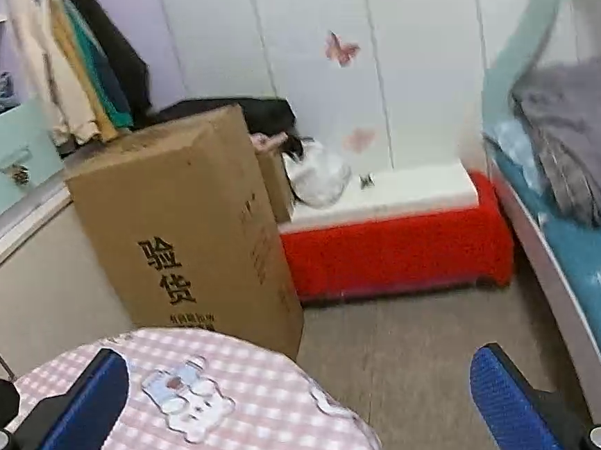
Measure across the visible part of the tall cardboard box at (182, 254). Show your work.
Actual size: about 53.7 cm
Edge pixels: (109, 278), (275, 224)
Size in pixels = sqrt((275 - 109)^2 + (278 - 224)^2) = 175 px
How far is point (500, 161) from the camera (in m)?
1.410
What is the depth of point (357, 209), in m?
1.433
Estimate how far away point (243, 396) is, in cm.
43.0
